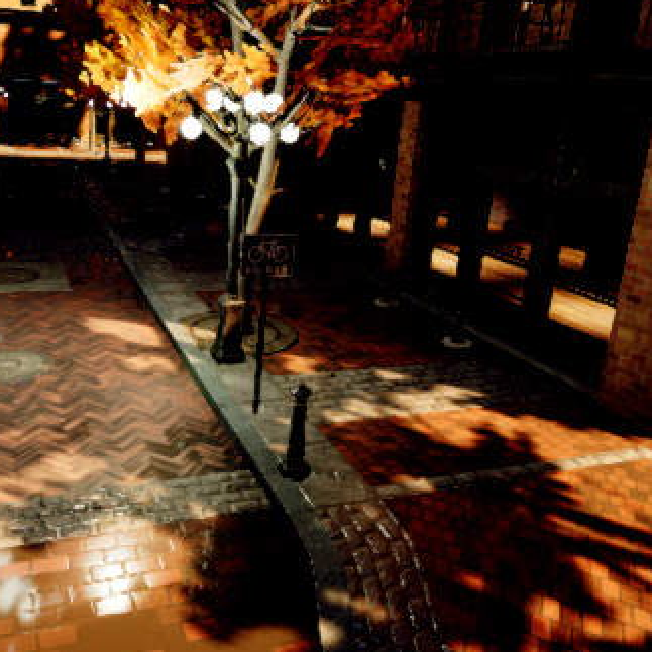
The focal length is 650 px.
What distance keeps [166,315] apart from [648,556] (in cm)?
673

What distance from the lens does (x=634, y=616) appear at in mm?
5102

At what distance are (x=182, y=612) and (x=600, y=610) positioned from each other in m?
2.94

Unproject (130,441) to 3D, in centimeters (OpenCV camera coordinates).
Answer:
(-205, 116, 655)

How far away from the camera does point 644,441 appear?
780 centimetres

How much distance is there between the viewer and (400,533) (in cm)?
554

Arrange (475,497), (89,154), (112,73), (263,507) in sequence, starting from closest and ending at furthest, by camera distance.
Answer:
(263,507)
(475,497)
(112,73)
(89,154)

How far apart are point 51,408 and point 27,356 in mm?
1580

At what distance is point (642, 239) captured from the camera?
781 cm

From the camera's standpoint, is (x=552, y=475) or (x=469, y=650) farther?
(x=552, y=475)

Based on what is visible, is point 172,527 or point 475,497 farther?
point 475,497

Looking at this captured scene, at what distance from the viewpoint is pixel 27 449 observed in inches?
242

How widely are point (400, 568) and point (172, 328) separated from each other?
5.34m

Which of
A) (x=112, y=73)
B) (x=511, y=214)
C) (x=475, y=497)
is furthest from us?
(x=511, y=214)

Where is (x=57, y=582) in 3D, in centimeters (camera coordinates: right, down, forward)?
(-196, 183, 462)

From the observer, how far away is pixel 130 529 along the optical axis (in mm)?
5265

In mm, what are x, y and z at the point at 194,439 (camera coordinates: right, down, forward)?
(-1416, 1157, 6767)

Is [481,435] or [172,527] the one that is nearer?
[172,527]

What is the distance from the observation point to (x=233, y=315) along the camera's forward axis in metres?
8.20

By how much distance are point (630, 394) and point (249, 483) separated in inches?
185

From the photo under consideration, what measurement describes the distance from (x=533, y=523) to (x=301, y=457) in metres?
2.01

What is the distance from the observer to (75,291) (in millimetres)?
10967

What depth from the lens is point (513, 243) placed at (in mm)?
18396
